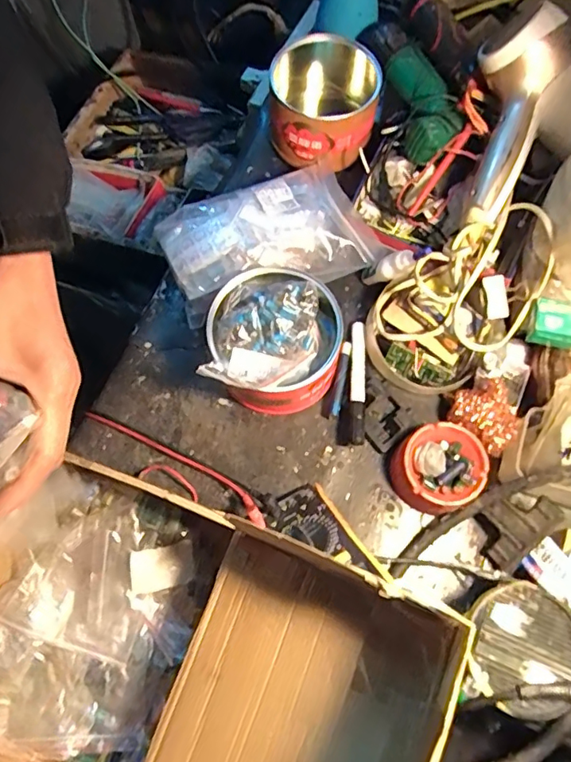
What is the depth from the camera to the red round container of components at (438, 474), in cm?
52.4
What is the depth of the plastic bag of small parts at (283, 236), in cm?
60.0
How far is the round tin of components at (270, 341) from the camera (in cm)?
53.8
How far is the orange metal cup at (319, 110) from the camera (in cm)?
65.1
